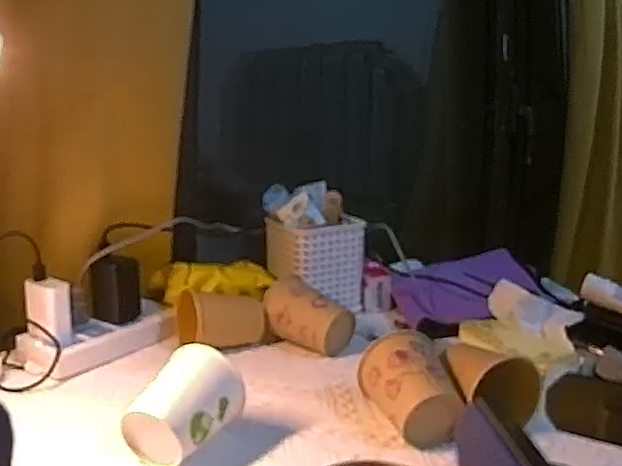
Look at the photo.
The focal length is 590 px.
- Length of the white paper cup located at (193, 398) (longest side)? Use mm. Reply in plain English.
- I'd put the white paper cup located at (193, 398) at 99 mm.
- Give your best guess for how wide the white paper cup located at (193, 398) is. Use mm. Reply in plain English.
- Around 58 mm across.
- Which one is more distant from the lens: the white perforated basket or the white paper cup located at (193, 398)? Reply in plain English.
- The white perforated basket lies farther out.
